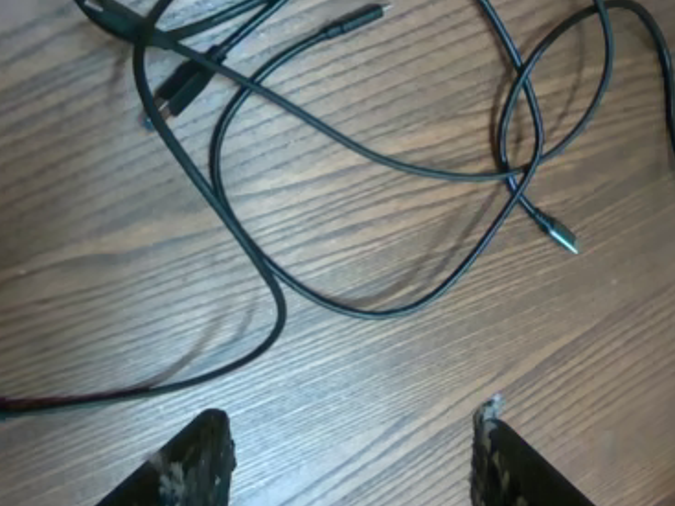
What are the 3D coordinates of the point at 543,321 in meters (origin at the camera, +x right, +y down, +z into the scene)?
(0.132, 0.043, 0.378)

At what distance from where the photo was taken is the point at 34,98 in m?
0.26

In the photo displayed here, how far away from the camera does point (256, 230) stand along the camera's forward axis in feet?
0.99

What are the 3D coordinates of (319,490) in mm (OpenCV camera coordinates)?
(-10, 139, 354)

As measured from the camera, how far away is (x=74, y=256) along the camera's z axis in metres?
0.28

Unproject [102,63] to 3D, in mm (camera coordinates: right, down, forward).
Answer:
(-102, -83, 260)

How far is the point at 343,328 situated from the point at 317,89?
0.423 feet

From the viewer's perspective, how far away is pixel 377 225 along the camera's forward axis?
32.3 cm

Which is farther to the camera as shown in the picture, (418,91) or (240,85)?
(418,91)

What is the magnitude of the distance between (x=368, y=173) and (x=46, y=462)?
0.701ft

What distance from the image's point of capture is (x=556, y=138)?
347mm

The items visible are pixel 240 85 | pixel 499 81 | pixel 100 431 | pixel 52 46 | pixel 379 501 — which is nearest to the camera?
pixel 52 46

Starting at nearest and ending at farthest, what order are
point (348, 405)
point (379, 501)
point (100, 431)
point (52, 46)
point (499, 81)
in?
point (52, 46), point (100, 431), point (499, 81), point (348, 405), point (379, 501)

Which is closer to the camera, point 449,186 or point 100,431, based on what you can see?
point 100,431

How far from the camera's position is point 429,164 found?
12.74 inches

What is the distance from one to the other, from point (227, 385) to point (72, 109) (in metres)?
0.15

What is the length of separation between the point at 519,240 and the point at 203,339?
0.19 meters

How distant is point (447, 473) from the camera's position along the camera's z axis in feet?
1.26

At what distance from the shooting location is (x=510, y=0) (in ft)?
1.03

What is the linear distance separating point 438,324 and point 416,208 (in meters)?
0.07

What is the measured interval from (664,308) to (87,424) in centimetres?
37.4

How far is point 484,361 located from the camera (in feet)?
1.22

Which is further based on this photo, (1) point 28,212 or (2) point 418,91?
(2) point 418,91
